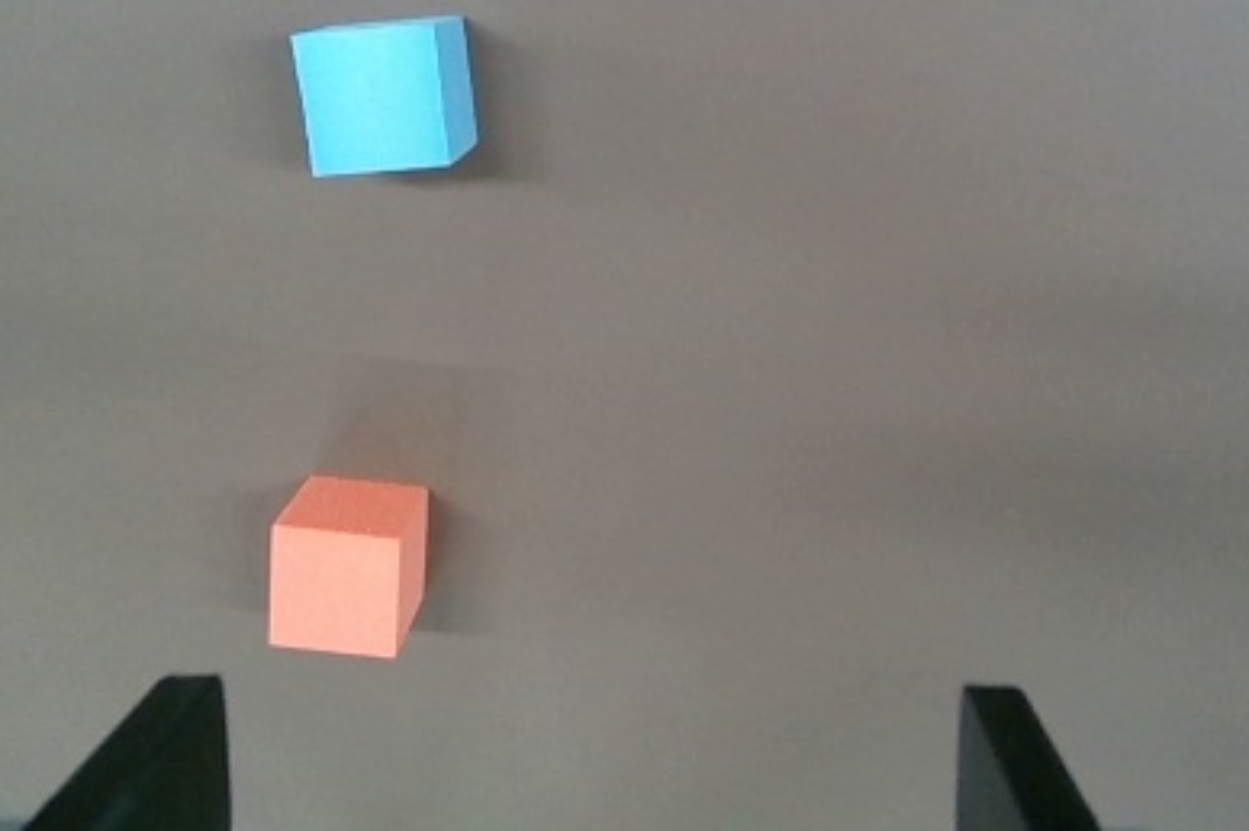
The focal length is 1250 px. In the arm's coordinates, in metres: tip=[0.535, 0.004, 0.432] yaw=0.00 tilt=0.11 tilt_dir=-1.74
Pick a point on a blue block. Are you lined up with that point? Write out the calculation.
Blue block: pixel (381, 91)
Spot straight below the gripper: (672, 177)
Error right in the image ≈ -0.119 m
Error up in the image ≈ 0.048 m
Image right, in the arm's axes = (cos(yaw), sin(yaw)) = (cos(0.00), sin(0.00)) = (1.000, 0.000)
Image up, in the arm's axes = (-sin(yaw), cos(yaw)) = (0.000, 1.000)
Move = error right × image right + error up × image up = -0.119 × (1.000, 0.000) + 0.048 × (0.000, 1.000) = (-0.119, 0.048) m
New position = tip + move = (0.535, 0.004) + (-0.119, 0.048) = (0.416, 0.052) m
Distance to move = √((-0.119)² + 0.048²) = 0.128 m
Lined up (within 0.02 m)? 0.128 ≥ 0.02, so no
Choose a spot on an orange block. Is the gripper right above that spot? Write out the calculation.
Orange block: pixel (349, 565)
Spot straight below the gripper: (672, 177)
Error right in the image ≈ -0.151 m
Error up in the image ≈ -0.172 m
Image right, in the arm's axes = (cos(yaw), sin(yaw)) = (cos(0.00), sin(0.00)) = (1.000, 0.000)
Image up, in the arm's axes = (-sin(yaw), cos(yaw)) = (0.000, 1.000)
Move = error right × image right + error up × image up = -0.151 × (1.000, 0.000) + (-0.172) × (0.000, 1.000) = (-0.151, -0.172) m
New position = tip + move = (0.535, 0.004) + (-0.151, -0.172) = (0.384, -0.168) m
Distance to move = √((-0.151)² + (-0.172)²) = 0.229 m
Lined up (within 0.02 m)? 0.229 ≥ 0.02, so no
